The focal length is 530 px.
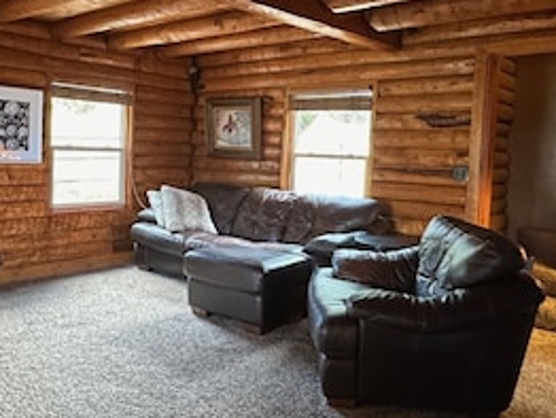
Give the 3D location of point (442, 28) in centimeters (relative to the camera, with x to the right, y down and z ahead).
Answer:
(137, -156, 462)

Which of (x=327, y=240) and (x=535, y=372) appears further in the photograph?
(x=327, y=240)

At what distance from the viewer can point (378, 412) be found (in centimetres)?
286

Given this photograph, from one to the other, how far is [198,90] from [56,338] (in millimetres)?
3832

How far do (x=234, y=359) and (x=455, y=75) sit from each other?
3.04m

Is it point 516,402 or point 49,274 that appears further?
point 49,274

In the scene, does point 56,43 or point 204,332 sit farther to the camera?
point 56,43

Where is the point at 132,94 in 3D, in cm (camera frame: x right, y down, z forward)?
(-169, -133, 588)

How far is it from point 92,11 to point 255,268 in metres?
2.77

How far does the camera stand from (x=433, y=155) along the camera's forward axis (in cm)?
488

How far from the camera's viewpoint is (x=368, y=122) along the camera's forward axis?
5.34 m

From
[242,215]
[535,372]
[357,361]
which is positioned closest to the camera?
[357,361]

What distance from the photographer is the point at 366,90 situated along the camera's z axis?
5.21 m

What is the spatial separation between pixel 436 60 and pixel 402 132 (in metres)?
0.70

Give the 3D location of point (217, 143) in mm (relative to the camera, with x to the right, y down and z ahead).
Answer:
(-769, -815, 6336)

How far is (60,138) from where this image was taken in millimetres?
5357

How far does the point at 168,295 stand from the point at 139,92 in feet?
8.32

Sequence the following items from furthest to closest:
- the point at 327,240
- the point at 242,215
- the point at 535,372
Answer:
the point at 242,215 → the point at 327,240 → the point at 535,372

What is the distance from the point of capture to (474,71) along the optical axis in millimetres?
4566

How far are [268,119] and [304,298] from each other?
2.38m

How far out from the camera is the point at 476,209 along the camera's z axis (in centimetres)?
468

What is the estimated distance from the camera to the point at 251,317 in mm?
3938

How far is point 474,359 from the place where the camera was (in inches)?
108
